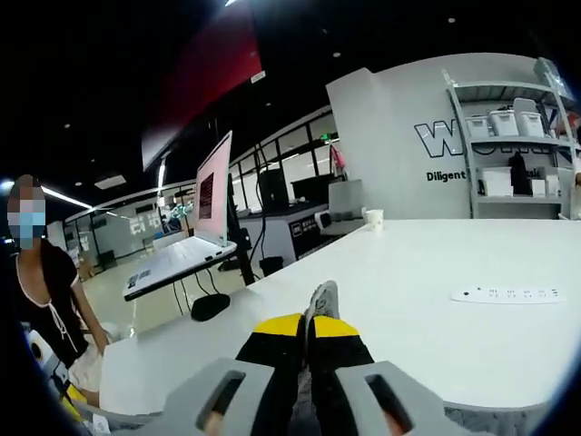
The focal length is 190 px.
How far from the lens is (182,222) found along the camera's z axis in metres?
3.508

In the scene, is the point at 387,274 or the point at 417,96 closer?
the point at 387,274

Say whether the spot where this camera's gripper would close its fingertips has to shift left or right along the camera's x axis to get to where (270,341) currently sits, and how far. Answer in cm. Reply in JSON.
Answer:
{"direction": "left", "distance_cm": 2.5}

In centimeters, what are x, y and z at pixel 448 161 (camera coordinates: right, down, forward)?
(179.2, -79.5, 169.3)

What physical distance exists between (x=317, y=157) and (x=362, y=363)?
12.698ft

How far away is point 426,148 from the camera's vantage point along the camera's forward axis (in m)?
1.853

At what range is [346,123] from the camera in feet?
7.850

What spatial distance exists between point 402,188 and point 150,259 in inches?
100.68

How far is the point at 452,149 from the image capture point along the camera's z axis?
160.9cm

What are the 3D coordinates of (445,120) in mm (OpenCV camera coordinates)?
(1758, -1295, 1545)

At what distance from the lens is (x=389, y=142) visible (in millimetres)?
2095

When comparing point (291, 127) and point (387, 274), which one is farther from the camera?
point (291, 127)

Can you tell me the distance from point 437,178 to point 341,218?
1.347m

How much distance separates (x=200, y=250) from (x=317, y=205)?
2062 millimetres

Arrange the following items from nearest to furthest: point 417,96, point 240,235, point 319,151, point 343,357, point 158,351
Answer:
point 343,357 < point 158,351 < point 240,235 < point 417,96 < point 319,151

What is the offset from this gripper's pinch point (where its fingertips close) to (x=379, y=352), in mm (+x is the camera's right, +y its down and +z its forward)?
(90, 106, 64)

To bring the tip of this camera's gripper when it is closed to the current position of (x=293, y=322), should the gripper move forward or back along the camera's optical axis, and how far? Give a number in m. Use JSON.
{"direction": "back", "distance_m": 0.032}

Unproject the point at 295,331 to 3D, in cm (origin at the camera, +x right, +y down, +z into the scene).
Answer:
(-0.2, 5.2, 8.6)

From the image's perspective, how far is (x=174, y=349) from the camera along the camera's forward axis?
235 mm

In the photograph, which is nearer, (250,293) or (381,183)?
(250,293)

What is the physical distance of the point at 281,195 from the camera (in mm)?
2715

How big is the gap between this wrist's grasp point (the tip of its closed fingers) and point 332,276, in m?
0.336

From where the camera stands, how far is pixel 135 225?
12.150ft

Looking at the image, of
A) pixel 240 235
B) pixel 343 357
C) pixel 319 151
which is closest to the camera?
pixel 343 357

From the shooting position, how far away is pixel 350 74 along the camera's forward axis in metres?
2.075

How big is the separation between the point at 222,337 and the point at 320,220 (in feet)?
6.694

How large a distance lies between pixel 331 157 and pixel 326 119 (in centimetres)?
130.8
